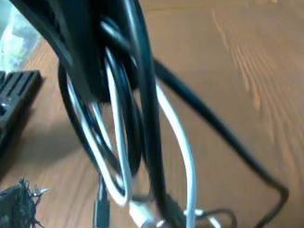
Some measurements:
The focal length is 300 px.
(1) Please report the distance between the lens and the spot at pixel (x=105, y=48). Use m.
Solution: 0.103 metres.
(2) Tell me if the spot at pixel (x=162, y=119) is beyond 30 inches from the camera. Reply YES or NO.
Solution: NO.
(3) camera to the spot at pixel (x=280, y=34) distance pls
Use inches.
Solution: 26.8 inches.
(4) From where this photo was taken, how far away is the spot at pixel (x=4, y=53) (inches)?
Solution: 38.4 inches.
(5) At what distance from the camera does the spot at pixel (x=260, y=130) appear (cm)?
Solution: 43.3 centimetres.
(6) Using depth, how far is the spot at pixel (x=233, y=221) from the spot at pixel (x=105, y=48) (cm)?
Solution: 28.4 centimetres.
